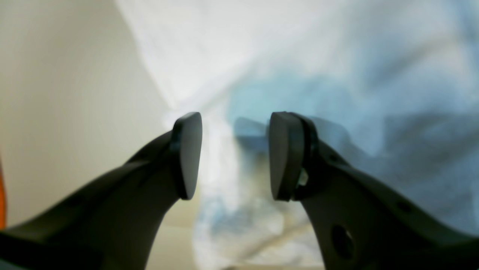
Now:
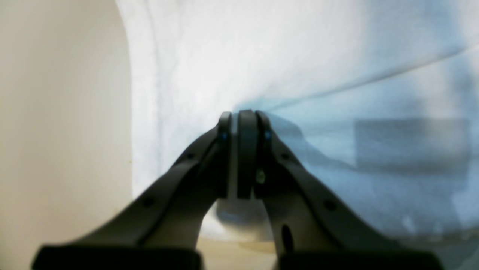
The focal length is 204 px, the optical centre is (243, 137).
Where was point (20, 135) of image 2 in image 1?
[93, 165]
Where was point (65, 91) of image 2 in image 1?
[130, 136]
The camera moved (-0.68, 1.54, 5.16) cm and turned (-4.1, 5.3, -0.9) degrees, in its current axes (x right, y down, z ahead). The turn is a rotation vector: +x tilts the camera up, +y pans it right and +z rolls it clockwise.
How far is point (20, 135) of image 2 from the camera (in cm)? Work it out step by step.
Match in image 1: (93, 165)
Lens distortion: too large to triangulate
Estimated depth ≈ 17.7 cm
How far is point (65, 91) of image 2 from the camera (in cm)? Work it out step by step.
Match in image 1: (130, 136)
Lens distortion: small
Corrected for the turn = (130, 136) rotated by (4.1, -5.3, 0.9) degrees = (104, 119)
Shift in x = 104 - 65 = 39 px
Pixels from centre = 104 - 243 = -139 px
Depth = (focal length · move right - pixels from centre · move ahead) / shift = (204 · (-0.68) - (-139) · 5.16) / 39 = (-138.72 - (-717.24)) / 39 = 578.52 / 39 = 14.8 cm
